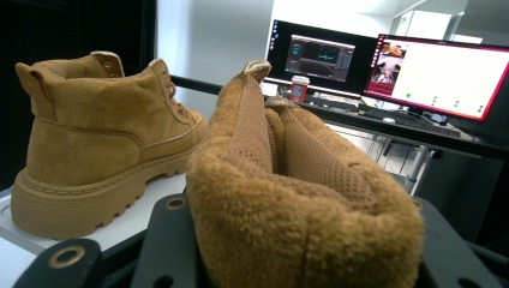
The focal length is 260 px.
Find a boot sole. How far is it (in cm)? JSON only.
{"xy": [59, 213], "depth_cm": 20.9}
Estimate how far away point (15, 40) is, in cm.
108.5
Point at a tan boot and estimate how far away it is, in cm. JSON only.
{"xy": [117, 136], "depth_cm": 22.5}
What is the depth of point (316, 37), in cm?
148.7
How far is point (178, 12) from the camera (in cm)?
153.2
